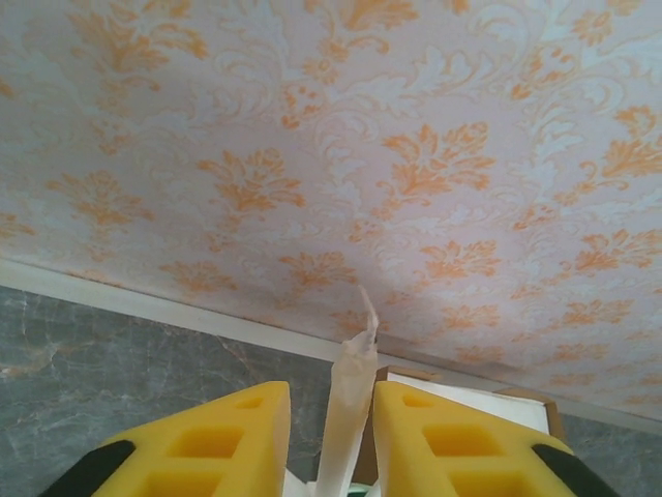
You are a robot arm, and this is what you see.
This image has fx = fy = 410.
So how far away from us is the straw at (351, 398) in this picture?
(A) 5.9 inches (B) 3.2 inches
(B)
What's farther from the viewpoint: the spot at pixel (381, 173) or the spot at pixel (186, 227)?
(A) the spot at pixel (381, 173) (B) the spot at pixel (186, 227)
(B)
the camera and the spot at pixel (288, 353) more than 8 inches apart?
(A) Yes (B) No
(A)
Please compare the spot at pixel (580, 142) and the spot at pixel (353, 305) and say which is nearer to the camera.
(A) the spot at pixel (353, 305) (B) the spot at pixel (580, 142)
(B)
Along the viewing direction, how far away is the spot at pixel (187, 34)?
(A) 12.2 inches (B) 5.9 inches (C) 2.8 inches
(B)
